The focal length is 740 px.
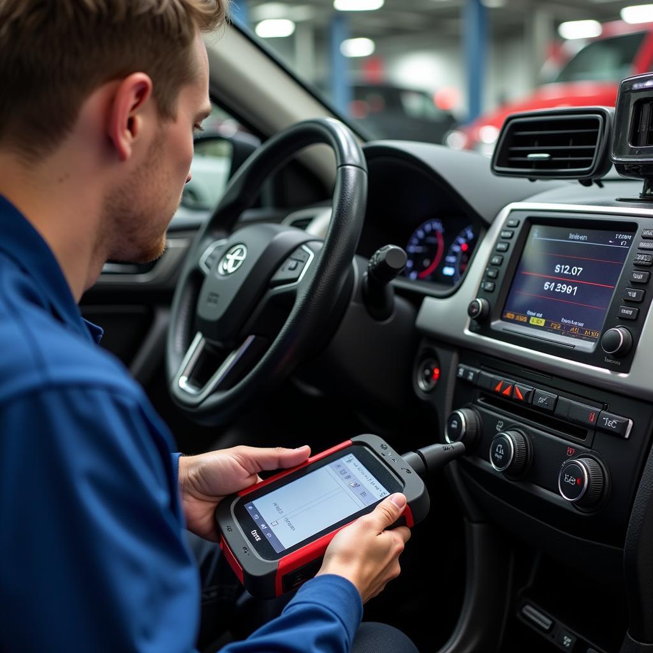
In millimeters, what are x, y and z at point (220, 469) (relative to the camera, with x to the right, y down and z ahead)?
(-149, 201, 1037)

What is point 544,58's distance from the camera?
540 inches

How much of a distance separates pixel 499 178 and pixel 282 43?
16.6 meters

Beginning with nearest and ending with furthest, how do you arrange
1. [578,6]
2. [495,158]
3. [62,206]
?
1. [62,206]
2. [495,158]
3. [578,6]

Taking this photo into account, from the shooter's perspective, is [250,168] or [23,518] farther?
[250,168]

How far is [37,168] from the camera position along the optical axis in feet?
2.13

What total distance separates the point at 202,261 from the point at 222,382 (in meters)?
0.34

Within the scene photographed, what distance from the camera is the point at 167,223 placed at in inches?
31.9

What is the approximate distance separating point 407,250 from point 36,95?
1.14 m

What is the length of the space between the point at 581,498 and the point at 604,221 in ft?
1.34

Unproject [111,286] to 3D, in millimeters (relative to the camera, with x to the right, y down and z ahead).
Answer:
(-590, -110, 2029)

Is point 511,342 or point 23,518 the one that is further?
point 511,342

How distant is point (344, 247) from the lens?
1.16 meters

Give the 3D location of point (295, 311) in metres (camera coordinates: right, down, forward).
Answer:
(-0.05, -0.02, 1.17)

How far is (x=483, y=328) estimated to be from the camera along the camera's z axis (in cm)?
126

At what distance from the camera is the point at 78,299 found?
28.9 inches

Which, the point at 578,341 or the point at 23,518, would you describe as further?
the point at 578,341

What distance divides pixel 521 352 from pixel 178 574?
2.45 feet

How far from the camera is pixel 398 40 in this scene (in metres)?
17.6

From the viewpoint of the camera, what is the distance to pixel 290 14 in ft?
47.4

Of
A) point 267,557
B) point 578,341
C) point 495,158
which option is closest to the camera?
point 267,557

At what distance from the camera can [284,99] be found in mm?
1786

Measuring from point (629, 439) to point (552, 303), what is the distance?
253 mm
